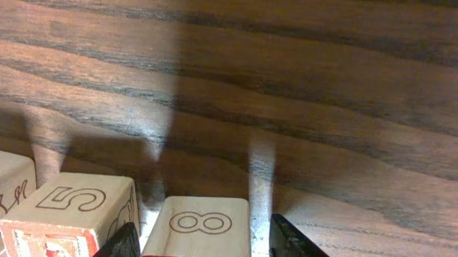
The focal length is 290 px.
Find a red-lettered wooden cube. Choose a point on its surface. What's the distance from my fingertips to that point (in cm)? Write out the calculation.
Where the fingertips would meet: at (195, 243), depth: about 9.5 cm
Red-lettered wooden cube: at (195, 254), depth: about 7.6 cm
Ahead = object depth - fingertip depth = 7.6 - 9.5 = -1.9 cm
Right of the fingertips: about 0.0 cm
Down from the fingertips: about -0.4 cm
Distance = sqrt(ahead^2 + right^2 + down^2) = sqrt((-1.9)^2 + 0.0^2 + (-0.4)^2) = 1.9 cm
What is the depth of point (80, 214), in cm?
8.3
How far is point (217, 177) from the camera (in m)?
0.099
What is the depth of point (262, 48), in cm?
8.3
